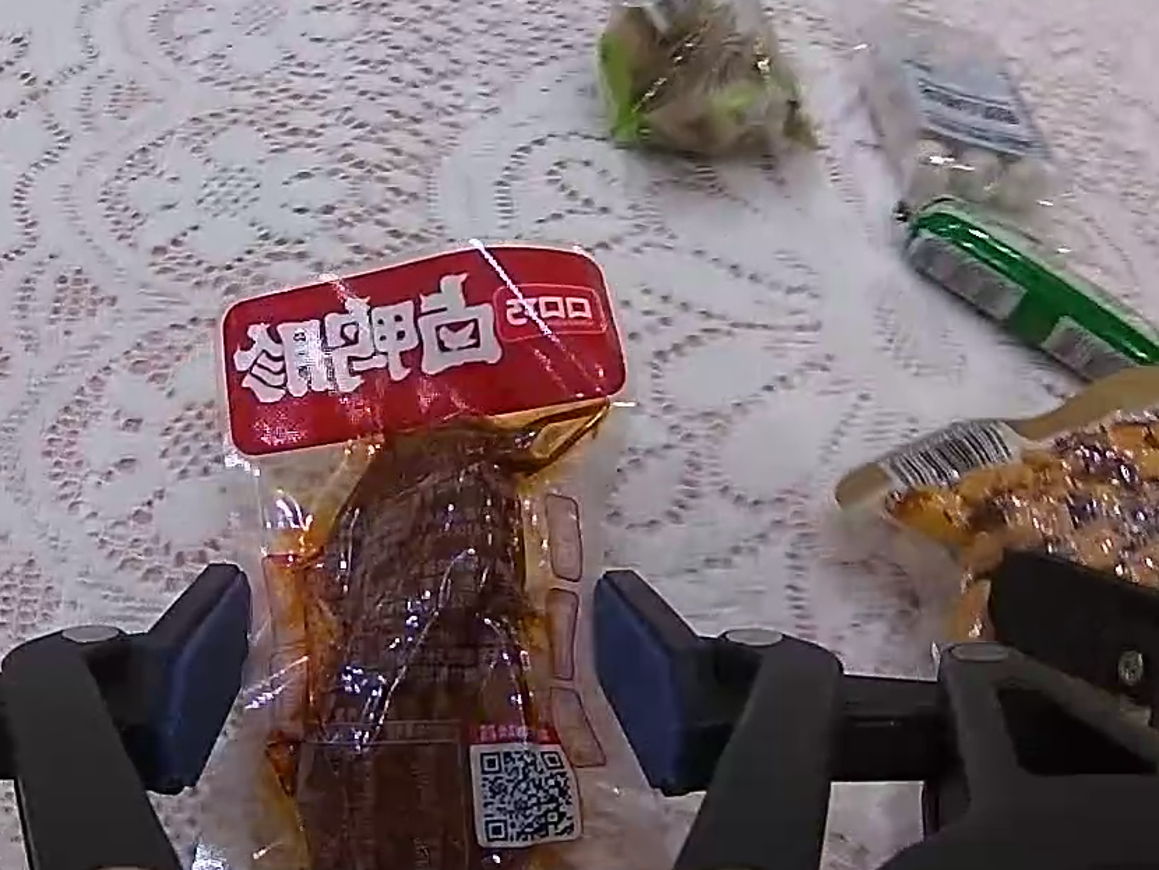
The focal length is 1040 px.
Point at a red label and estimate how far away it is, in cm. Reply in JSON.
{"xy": [485, 328], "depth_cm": 16.6}
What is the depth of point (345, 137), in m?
0.27
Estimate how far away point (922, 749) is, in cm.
8.7
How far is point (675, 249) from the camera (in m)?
0.26
